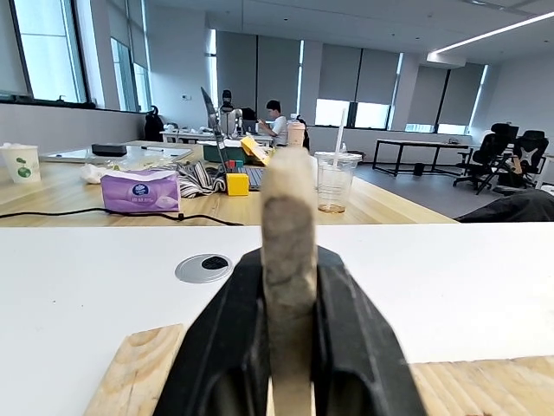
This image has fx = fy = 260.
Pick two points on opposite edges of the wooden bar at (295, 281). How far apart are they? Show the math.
Real size ≈ 1.3 cm
Edge pixels: (263, 282), (316, 281)
Size in the image = √((316 − 263)² + (282 − 281)²) = 53 px
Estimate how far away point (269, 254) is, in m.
0.060
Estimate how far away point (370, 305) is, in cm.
6.2
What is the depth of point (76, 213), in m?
0.378
